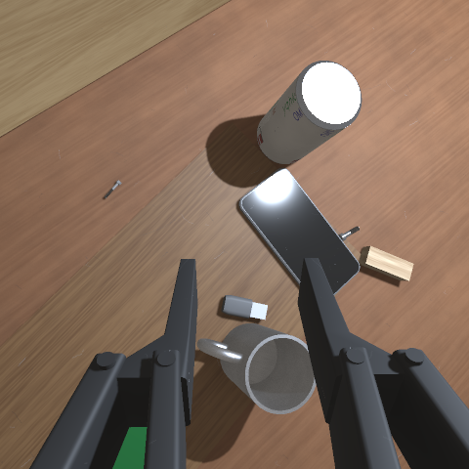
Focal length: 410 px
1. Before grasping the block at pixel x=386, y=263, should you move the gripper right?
Yes
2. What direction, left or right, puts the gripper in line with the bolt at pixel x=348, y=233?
Right
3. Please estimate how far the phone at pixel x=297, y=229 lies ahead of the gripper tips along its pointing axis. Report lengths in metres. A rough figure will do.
0.28 metres
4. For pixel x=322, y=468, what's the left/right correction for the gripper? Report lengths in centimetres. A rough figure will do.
10 centimetres to the right
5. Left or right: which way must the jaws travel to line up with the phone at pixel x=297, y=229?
Right
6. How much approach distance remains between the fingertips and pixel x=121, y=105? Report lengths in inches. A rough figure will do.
13 inches
